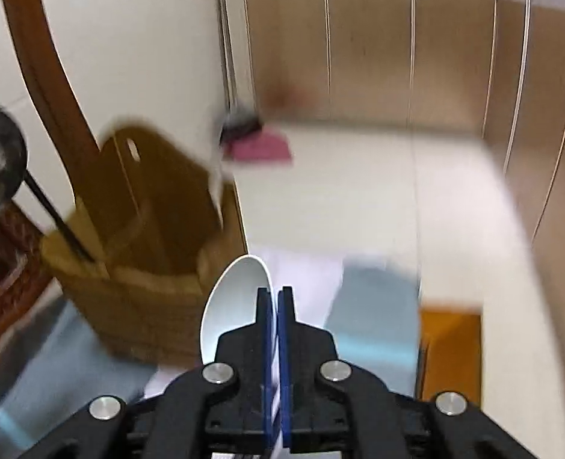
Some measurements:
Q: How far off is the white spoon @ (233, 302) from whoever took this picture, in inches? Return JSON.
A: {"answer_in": 5.3}
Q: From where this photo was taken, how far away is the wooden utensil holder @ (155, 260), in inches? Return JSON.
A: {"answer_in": 10.4}
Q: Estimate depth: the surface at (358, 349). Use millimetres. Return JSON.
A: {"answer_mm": 292}
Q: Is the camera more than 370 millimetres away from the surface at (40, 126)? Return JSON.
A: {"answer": true}
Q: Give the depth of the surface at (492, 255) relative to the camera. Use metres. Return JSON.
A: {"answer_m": 0.977}
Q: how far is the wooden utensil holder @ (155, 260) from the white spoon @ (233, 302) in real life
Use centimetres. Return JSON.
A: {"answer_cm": 14.9}
